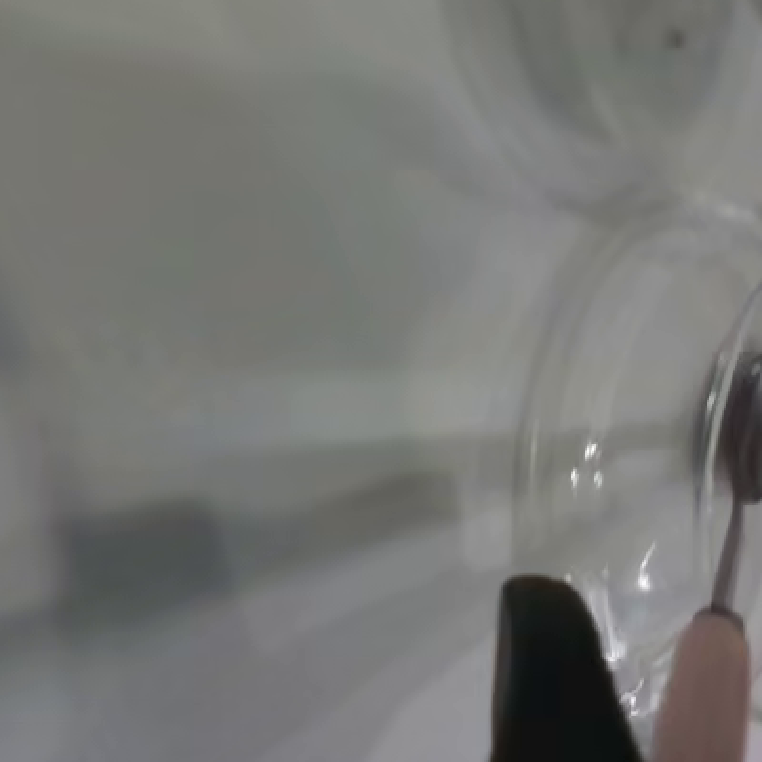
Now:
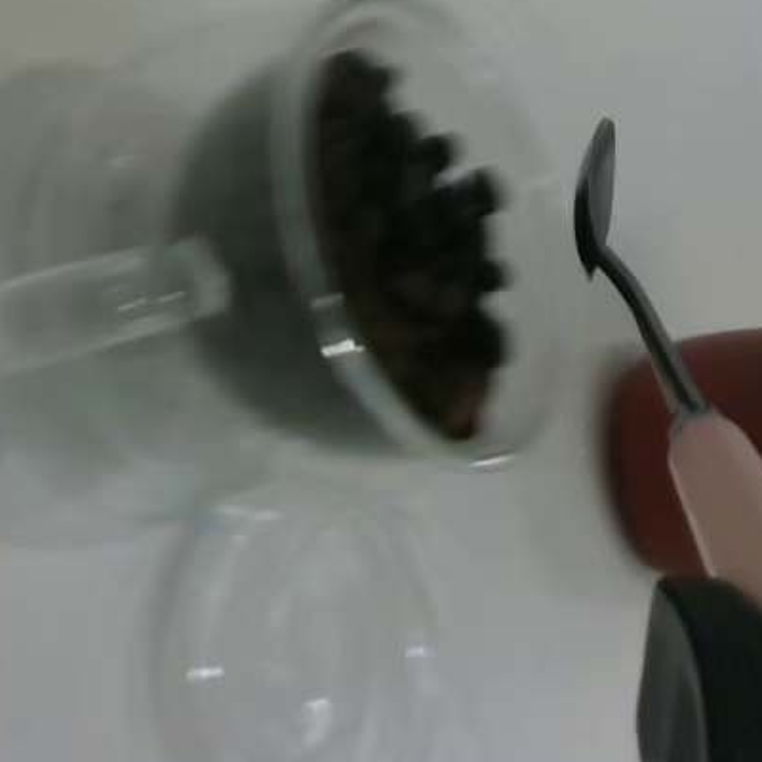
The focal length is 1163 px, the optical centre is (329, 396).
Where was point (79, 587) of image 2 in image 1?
[466, 253]
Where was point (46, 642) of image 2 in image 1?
[419, 311]
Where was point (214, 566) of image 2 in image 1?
[610, 292]
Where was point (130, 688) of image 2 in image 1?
[497, 412]
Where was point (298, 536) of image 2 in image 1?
[699, 293]
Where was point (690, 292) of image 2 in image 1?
out of view
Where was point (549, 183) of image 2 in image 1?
out of view
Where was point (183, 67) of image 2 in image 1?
out of view
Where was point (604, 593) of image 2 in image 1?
out of view
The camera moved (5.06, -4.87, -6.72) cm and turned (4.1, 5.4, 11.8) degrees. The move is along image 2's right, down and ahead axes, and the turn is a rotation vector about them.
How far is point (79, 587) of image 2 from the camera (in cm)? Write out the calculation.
Same point in image 1: (466, 253)
Lens distortion: small
With the camera's turn undone = (466, 253) rotated by (-4.1, -5.4, -11.8) degrees = (333, 323)
Shift in y = 323 − 587 = -264 px
Pixels from centre = 323 − 396 = -73 px
Depth = (focal length × move down − pixels from centre × move ahead) / shift = (1163 × (-4.87) − (-73) × (-6.72)) / (-264) = (-5663.81 − 490.56) / (-264) = -6154.37 / (-264) = 23.3 cm
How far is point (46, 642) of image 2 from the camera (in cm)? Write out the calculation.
Same point in image 1: (419, 311)
Lens distortion: small
With the camera's turn undone = (419, 311) rotated by (-4.1, -5.4, -11.8) degrees = (299, 389)
Shift in x = 299 − 46 = 253 px
Pixels from centre = 299 − 329 = -30 px
Depth = (focal length × move right − pixels from centre × move ahead) / shift = (1163 × 5.06 − (-30) × (-6.72)) / 253 = (5884.78 − 201.6) / 253 = 5683.18 / 253 = 22.5 cm
